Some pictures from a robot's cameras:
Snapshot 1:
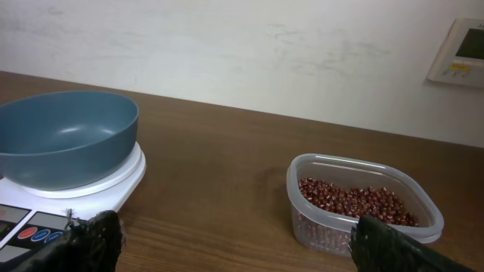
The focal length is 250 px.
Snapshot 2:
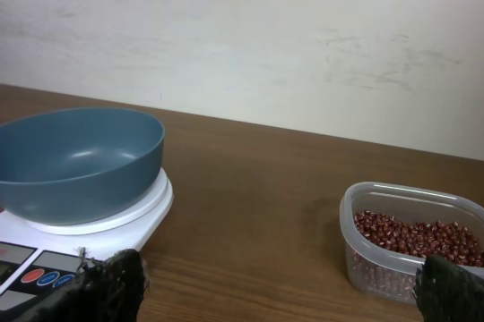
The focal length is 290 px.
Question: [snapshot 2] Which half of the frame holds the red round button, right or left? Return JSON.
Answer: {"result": "left"}

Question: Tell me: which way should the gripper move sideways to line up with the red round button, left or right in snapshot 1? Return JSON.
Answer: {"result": "left"}

